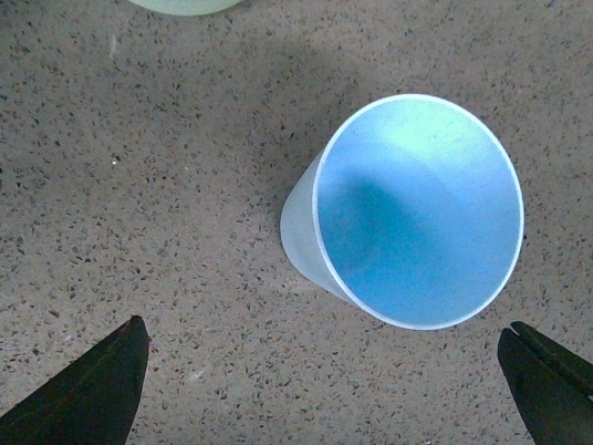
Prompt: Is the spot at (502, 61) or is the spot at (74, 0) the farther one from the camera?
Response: spot at (502, 61)

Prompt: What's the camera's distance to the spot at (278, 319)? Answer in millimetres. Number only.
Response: 208

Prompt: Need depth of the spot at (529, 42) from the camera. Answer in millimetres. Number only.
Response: 276

